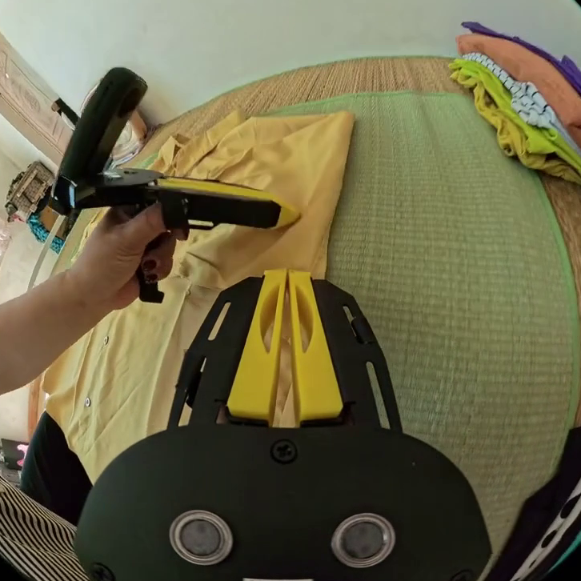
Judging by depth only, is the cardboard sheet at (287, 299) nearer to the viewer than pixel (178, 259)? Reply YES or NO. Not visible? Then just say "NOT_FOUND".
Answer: NOT_FOUND
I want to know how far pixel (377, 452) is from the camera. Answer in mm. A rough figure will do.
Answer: 46 mm
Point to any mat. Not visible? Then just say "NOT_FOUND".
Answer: (450, 272)
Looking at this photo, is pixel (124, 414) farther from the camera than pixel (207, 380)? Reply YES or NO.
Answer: YES
